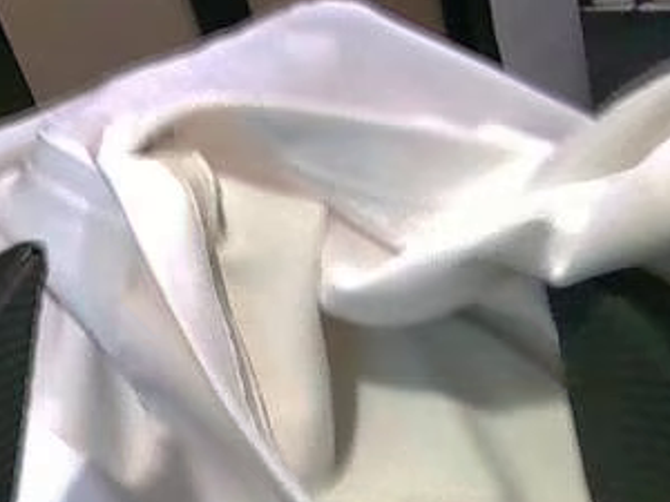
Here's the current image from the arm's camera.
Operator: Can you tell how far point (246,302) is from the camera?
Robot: I'd estimate 13.8 cm.
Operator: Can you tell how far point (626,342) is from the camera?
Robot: I'd estimate 9.3 cm.
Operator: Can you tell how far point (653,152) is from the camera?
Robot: I'd estimate 10.3 cm.
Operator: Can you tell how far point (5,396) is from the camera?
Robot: I'd estimate 8.6 cm.
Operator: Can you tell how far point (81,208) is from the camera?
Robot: I'd estimate 14.2 cm.
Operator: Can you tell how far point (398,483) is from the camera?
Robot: I'd estimate 13.7 cm.
